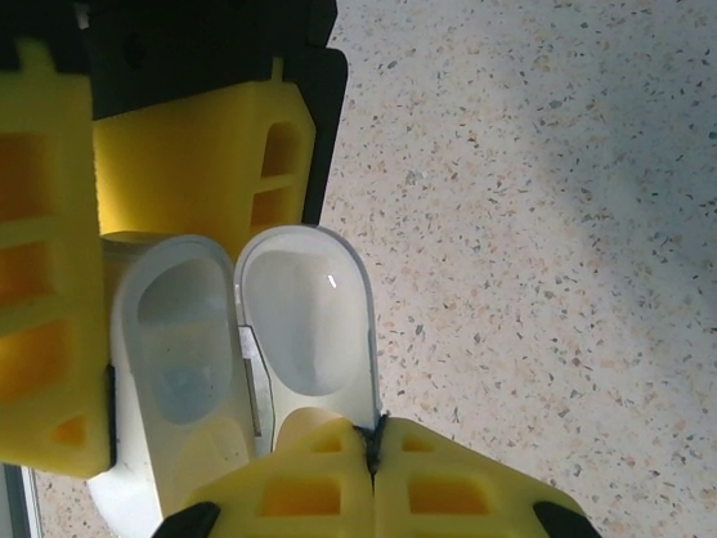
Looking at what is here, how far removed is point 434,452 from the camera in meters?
0.08

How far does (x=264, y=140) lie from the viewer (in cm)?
8.6

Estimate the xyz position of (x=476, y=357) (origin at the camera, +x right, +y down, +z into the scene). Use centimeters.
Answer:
(5.1, 3.8, 21.7)

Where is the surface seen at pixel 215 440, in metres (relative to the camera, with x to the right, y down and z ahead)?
(-0.024, 0.029, 0.084)

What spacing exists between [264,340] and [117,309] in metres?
0.03

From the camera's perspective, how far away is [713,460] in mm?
179

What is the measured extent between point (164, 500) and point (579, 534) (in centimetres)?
5.9

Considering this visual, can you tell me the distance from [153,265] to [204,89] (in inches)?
1.25

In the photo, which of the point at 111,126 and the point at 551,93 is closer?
the point at 111,126

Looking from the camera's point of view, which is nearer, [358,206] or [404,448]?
[404,448]

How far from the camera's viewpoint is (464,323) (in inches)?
8.74

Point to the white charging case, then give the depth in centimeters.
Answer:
(187, 346), 7.8 centimeters

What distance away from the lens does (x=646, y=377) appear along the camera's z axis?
191mm

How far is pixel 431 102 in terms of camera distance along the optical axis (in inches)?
9.66

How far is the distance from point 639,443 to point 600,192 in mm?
101

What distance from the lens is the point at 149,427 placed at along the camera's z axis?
7.3 centimetres

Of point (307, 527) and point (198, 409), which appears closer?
point (307, 527)

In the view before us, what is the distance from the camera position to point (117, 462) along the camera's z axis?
7.8 centimetres
